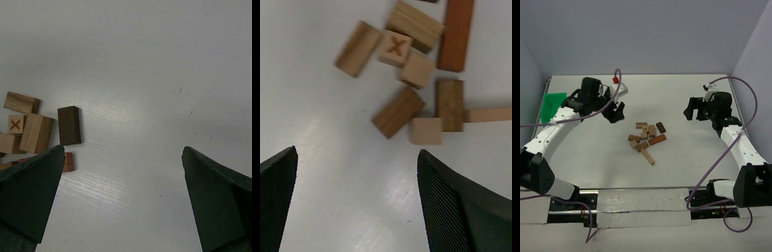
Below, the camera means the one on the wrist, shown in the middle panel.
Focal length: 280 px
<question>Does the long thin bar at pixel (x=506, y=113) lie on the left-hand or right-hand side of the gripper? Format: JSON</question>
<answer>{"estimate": "right"}</answer>
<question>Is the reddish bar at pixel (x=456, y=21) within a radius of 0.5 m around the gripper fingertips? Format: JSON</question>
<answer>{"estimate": true}</answer>
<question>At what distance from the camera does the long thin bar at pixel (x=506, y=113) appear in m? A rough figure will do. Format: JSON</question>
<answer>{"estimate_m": 0.33}</answer>
